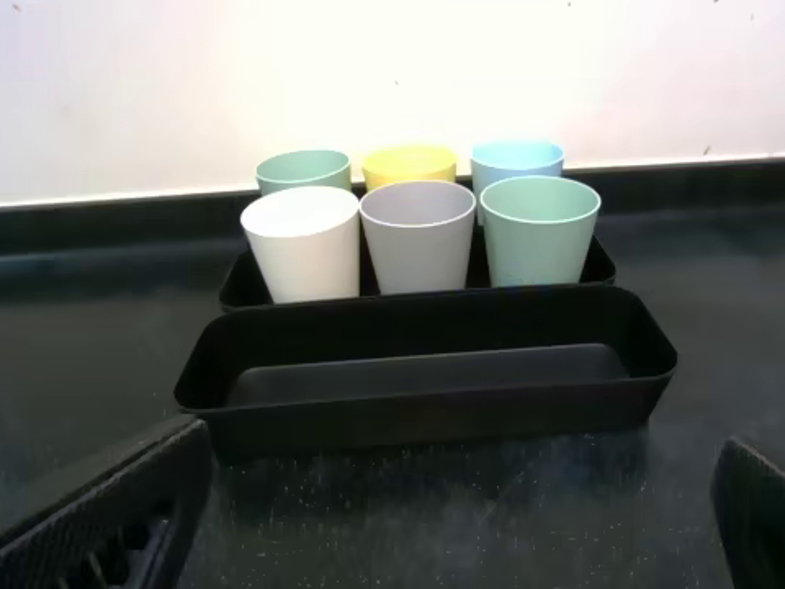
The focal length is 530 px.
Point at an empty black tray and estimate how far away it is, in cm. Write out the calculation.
Location: (412, 429)
Endpoints: (175, 390), (672, 346)
Apparent span = sqrt((672 - 175)**2 + (390 - 346)**2) = 499 px
Physical span ~ 27.2 cm
Distance from the camera = focal length * physical span / apparent span = 530 * 27.2 / 499 = 28.9 cm
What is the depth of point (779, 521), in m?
0.07
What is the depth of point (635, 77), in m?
0.46
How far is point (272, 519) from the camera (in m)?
0.25
